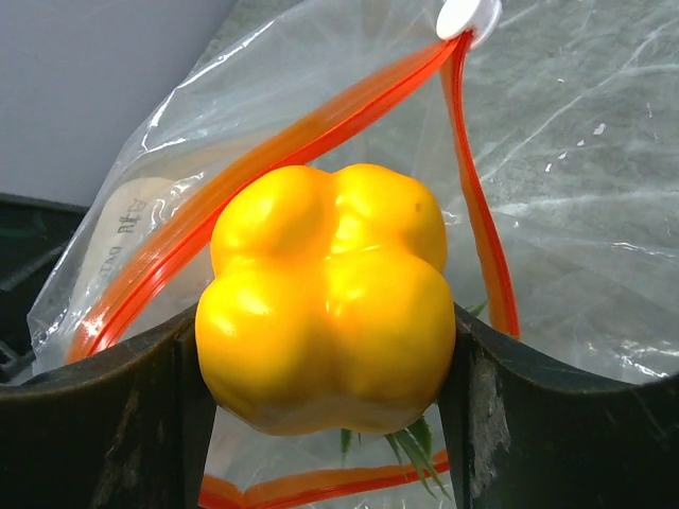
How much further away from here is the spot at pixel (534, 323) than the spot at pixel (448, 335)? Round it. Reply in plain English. Depth difference is 0.10 metres.
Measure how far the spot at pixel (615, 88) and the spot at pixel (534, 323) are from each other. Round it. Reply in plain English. Around 0.13 metres.
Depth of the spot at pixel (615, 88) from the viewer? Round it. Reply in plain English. That's 0.22 metres.
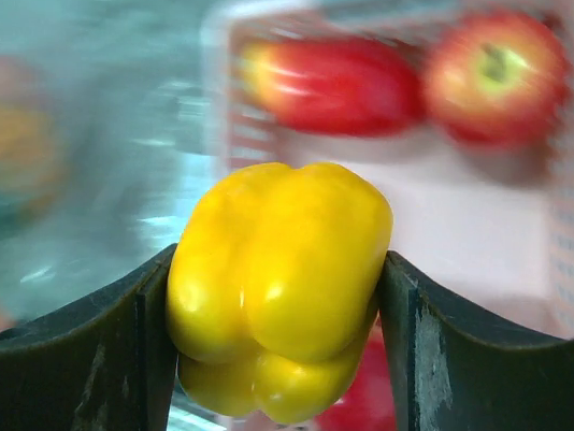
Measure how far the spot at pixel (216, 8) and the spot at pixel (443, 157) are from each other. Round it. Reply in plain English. Around 0.22 metres.
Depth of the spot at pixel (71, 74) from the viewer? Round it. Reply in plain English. That's 0.41 metres.
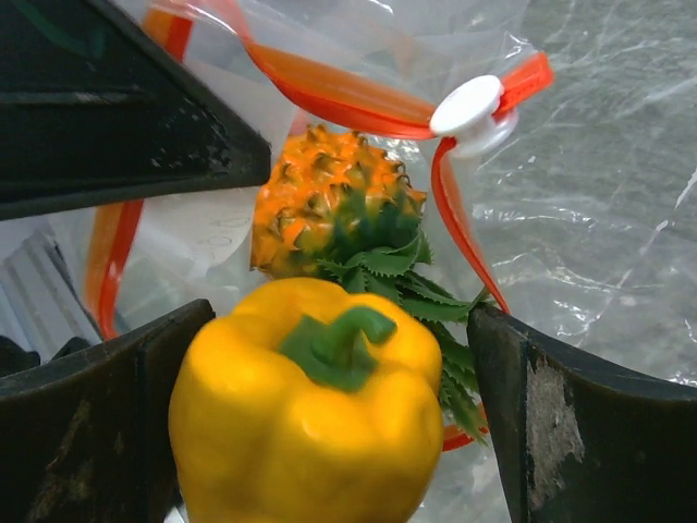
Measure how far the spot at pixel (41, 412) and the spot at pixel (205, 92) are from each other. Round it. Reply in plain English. Around 0.08 metres.
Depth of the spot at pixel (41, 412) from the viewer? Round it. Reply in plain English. That's 0.07 metres.
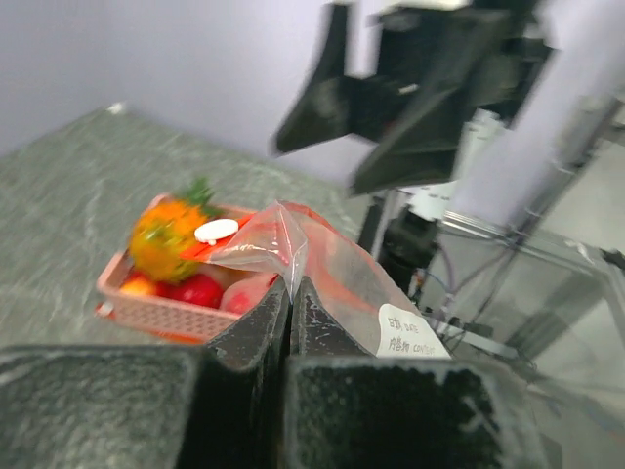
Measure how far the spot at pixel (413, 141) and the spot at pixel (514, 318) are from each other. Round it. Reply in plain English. Around 1.03 metres.
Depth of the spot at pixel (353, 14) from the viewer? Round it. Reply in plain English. That's 0.28 metres.
